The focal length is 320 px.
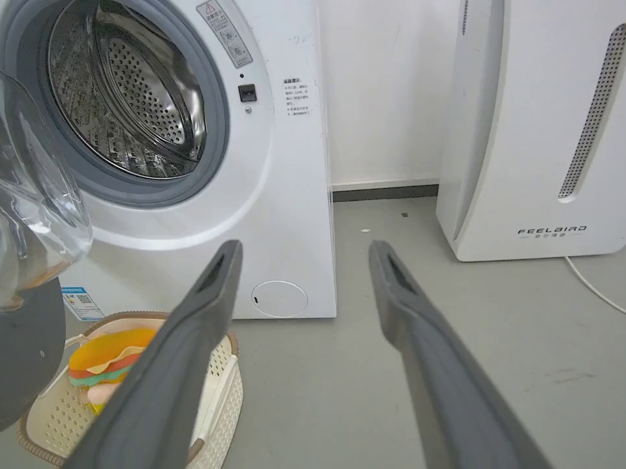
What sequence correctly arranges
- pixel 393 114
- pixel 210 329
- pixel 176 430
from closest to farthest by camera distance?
1. pixel 176 430
2. pixel 210 329
3. pixel 393 114

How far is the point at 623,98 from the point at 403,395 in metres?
0.62

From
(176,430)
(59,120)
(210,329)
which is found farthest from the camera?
(59,120)

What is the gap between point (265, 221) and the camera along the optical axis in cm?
53.0

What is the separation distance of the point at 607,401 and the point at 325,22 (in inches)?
37.25

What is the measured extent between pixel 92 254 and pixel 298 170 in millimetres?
440

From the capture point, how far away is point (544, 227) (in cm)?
70.7

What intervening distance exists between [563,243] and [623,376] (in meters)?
0.29

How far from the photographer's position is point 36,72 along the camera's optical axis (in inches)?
17.96

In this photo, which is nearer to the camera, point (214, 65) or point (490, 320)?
point (214, 65)

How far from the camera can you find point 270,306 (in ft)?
2.16

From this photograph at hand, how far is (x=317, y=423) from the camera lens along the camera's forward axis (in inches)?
21.25

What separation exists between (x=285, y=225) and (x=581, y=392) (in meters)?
0.56

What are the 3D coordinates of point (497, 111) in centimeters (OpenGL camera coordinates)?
(32.2, 21.6, -56.6)

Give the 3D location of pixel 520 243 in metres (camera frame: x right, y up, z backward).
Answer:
(0.469, -0.021, -0.742)

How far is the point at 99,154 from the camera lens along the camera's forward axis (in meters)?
0.58

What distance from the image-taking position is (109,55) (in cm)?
72.6

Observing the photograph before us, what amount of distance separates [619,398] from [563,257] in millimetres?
350

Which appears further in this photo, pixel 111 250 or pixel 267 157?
pixel 111 250

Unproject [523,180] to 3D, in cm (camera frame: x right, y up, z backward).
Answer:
(41.0, 10.6, -63.7)

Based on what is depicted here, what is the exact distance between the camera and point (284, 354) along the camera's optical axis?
0.65 meters

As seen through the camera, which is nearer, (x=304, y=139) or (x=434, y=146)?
(x=304, y=139)

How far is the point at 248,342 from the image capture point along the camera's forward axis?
2.221 feet
